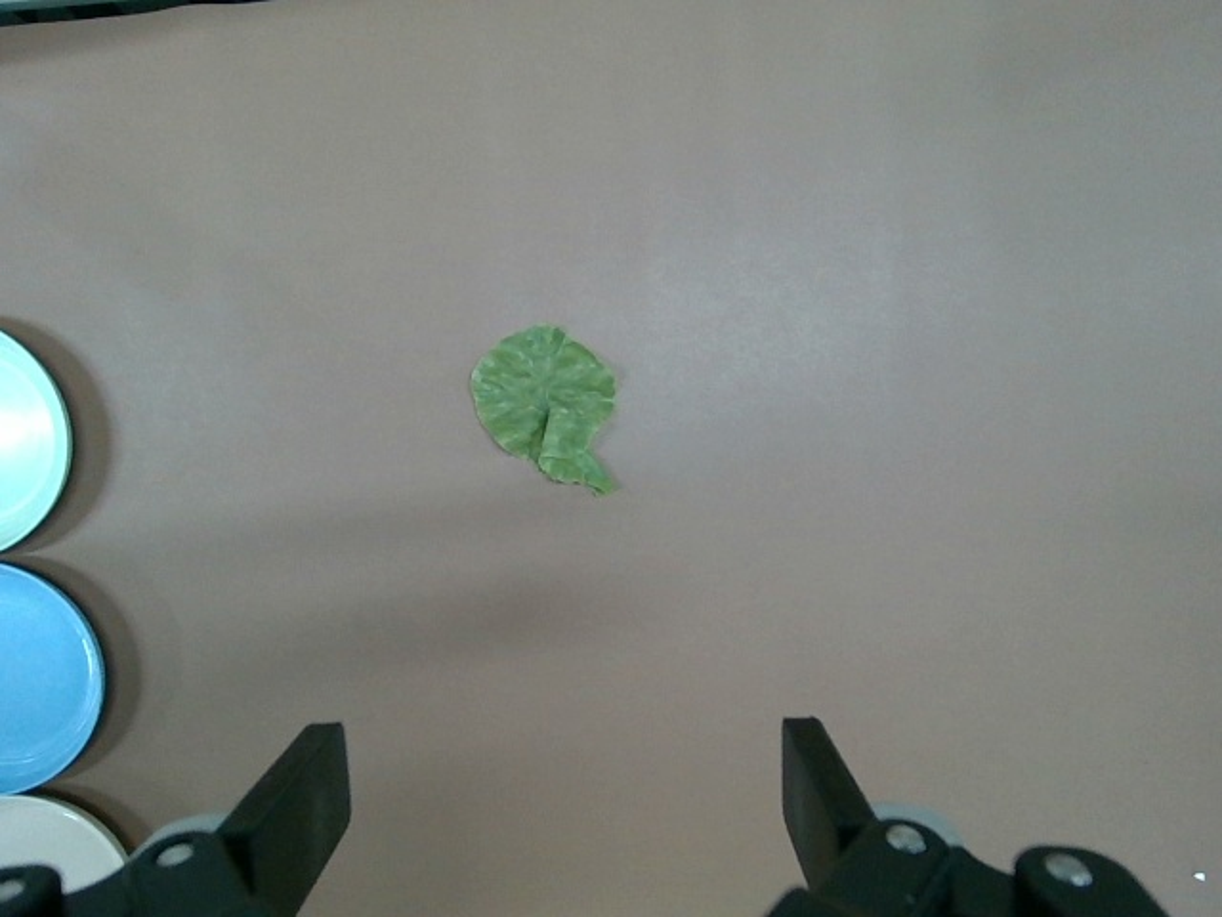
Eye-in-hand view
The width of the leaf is 11.1 cm.
